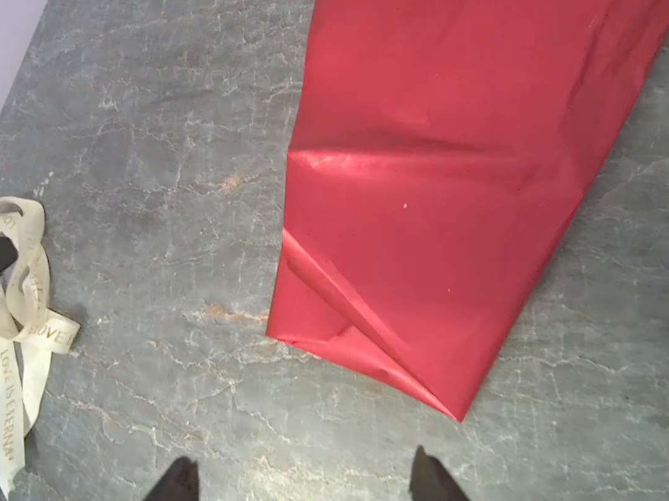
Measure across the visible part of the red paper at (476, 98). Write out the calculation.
Actual span ≈ 18.9 cm
Opposite edges: (312, 18), (603, 161)
Span in the image = √((603 − 312)² + (161 − 18)²) = 324 px
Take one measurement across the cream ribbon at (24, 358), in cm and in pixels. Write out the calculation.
Actual span ≈ 26.0 cm
Opposite edges: (24, 199), (24, 464)
Span in the image = 464 − 199 = 265 px
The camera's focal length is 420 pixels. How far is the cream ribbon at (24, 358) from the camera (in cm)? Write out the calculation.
Depth = focal length × actual span ÷ span in the image = 420 × 26.0 ÷ 265 = 41.2 cm
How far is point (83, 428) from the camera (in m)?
0.36
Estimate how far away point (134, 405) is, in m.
0.34
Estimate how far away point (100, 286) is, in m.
0.39
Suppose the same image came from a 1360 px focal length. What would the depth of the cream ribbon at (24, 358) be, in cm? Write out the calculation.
Depth = focal length × actual span ÷ span in the image = 1360 × 26.0 ÷ 265 = 133.4 cm
